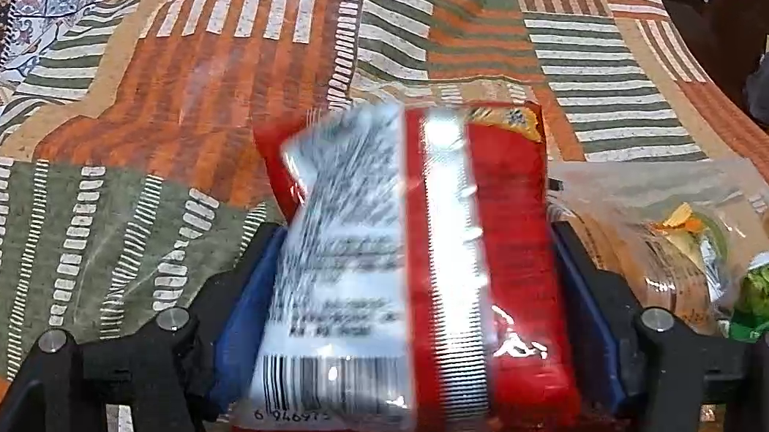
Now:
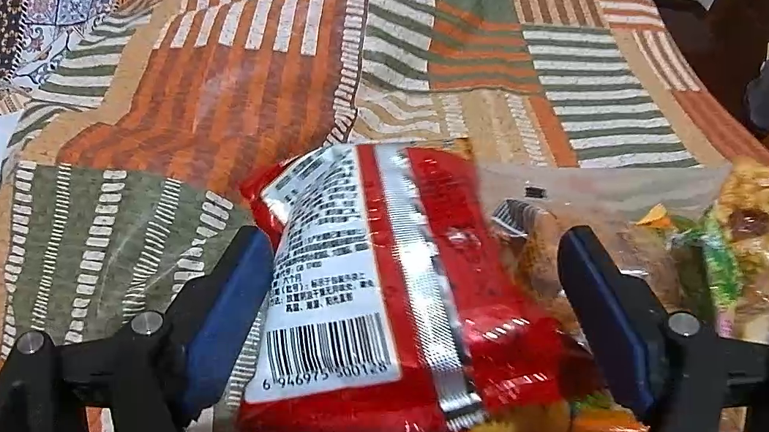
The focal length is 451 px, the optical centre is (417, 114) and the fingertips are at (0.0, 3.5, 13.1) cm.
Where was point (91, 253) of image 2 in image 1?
[69, 256]
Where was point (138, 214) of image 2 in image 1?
[117, 213]
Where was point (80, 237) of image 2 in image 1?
[57, 238]
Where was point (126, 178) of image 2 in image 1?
[104, 175]
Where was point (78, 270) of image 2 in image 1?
[55, 274]
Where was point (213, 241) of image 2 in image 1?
[196, 243]
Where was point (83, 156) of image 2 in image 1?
[61, 151]
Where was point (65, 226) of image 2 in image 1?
[42, 227]
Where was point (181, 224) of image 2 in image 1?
[163, 224]
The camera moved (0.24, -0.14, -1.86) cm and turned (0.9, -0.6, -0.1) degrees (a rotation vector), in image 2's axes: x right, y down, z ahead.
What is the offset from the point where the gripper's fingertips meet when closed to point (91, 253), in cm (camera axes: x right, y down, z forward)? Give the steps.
Same point in image 1: (69, 256)
Lens distortion: too large to triangulate
Depth: about 17.8 cm
Right of the camera: about -16.7 cm
Down from the camera: about 7.1 cm
From the fingertips = (right, down, depth) - fingertips = (-16.7, 7.1, 17.8) - (0.0, 3.5, 13.1) = (-16.7, 3.6, 4.7) cm
Between the fingers? no
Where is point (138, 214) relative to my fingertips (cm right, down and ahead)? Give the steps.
Same point in image 1: (117, 213)
Lens distortion: too large to triangulate
Depth: about 19.6 cm
Right of the camera: about -14.4 cm
Down from the camera: about 5.2 cm
From the fingertips = (right, down, depth) - fingertips = (-14.4, 5.2, 19.6) - (0.0, 3.5, 13.1) = (-14.4, 1.7, 6.5) cm
Between the fingers? no
